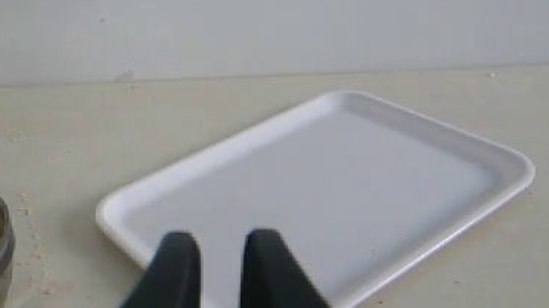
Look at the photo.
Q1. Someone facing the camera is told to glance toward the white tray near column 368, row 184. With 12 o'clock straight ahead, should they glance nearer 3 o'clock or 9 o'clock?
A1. 9 o'clock

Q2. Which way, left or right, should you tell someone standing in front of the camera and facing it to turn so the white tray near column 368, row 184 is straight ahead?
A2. left

